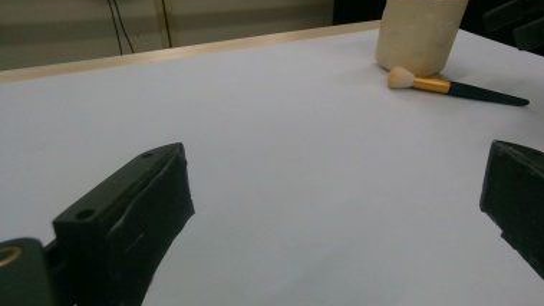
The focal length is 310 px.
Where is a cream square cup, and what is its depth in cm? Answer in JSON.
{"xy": [424, 13], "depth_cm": 37.1}
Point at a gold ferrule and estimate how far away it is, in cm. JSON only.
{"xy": [434, 85], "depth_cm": 39.3}
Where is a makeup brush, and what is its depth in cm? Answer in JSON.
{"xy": [402, 79], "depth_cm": 39.2}
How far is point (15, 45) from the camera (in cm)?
112.8
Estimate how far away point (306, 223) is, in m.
0.217
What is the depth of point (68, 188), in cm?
22.5
